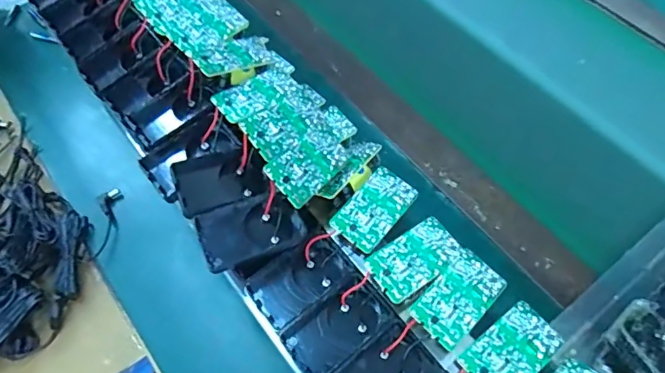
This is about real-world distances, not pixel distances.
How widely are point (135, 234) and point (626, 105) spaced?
21.09 inches

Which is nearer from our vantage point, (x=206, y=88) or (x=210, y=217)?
(x=210, y=217)

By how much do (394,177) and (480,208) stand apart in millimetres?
127

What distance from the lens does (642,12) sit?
592 mm

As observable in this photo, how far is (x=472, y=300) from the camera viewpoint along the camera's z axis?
307 mm

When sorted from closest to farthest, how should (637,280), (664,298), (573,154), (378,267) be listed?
(378,267) < (664,298) < (637,280) < (573,154)

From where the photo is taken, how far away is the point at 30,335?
0.403 m

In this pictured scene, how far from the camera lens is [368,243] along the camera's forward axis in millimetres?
330

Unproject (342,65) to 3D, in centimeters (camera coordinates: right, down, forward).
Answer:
(1.2, -14.0, 54.1)

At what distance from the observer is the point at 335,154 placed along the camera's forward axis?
0.350 meters

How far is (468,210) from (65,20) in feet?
1.376

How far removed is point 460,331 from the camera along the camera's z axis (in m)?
0.298

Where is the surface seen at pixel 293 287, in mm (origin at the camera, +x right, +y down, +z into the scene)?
(-29, 76, 350)

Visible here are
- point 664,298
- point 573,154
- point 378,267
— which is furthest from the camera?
point 573,154

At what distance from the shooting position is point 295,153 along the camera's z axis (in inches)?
13.18

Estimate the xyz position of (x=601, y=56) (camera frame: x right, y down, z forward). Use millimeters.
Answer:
(320, -155, 550)

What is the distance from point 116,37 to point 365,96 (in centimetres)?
24.9

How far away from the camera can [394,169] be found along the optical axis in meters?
0.467

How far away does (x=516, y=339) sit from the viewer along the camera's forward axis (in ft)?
0.968

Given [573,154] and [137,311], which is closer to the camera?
[137,311]

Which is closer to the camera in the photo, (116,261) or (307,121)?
(307,121)

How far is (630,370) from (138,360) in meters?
0.381

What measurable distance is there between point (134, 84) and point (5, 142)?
0.195 m
